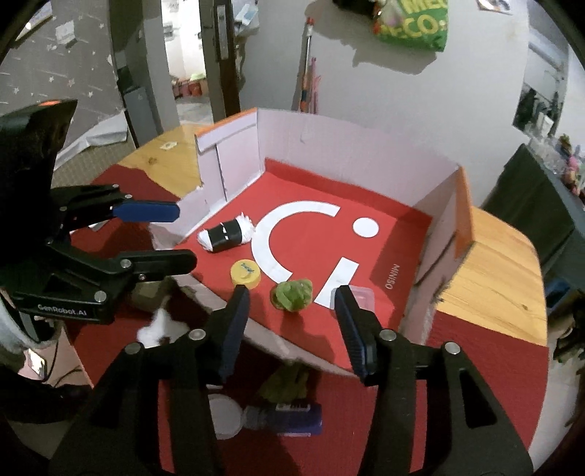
Q1. Work out how far the point at (438, 182) is from the camera's viewpoint.
A1. 8.7 in

Q2. What is the depth value of the point at (457, 292)?
A2. 8.2 in

Q3. Taking depth into account, what's the distance between the point at (410, 193) and the point at (328, 344)?
A3. 7.9 in

Q4. How far is the point at (328, 344) from where the picture was taken?
A4. 7.2 in

Q5. Of the point at (436, 220) and the point at (264, 383), which has the smaller depth?
A5. the point at (264, 383)

Q6. From the viewpoint of this shot, is the point at (338, 132) under 6.1 in away? Yes or no?
A6. no

